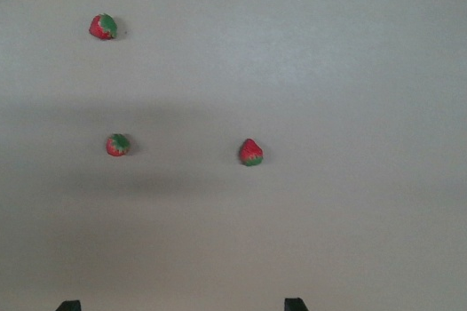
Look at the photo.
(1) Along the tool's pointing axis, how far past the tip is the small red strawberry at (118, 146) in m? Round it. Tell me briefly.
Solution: I'd say 0.34 metres.
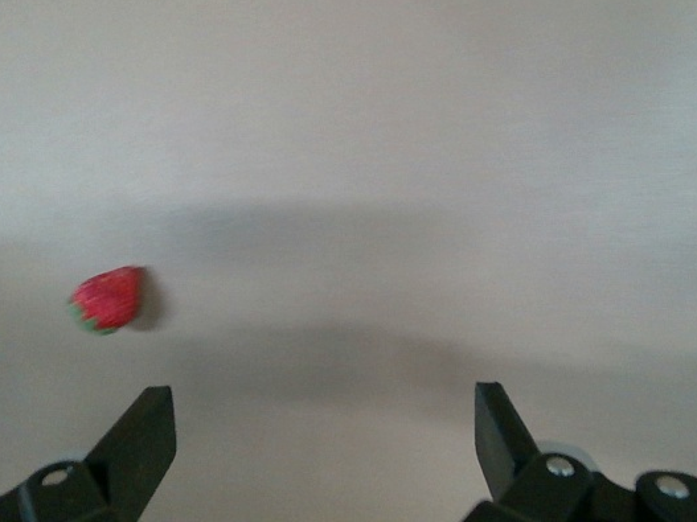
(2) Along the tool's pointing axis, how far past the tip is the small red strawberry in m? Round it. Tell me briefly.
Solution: I'd say 0.11 metres.
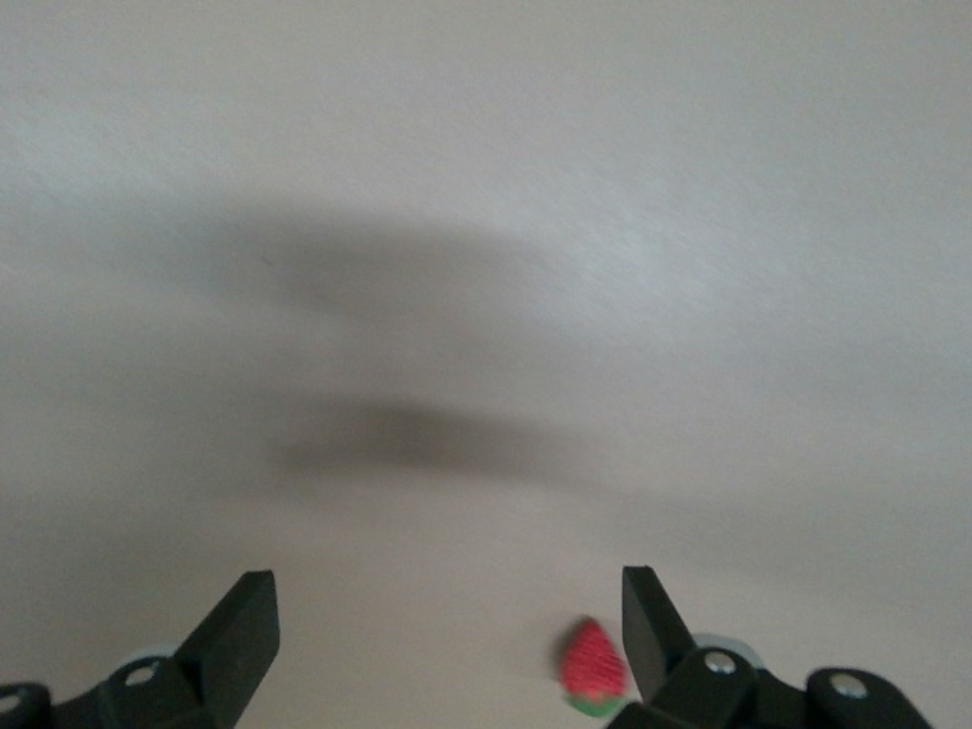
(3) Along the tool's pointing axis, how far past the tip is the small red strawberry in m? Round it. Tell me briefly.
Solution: I'd say 0.10 metres.
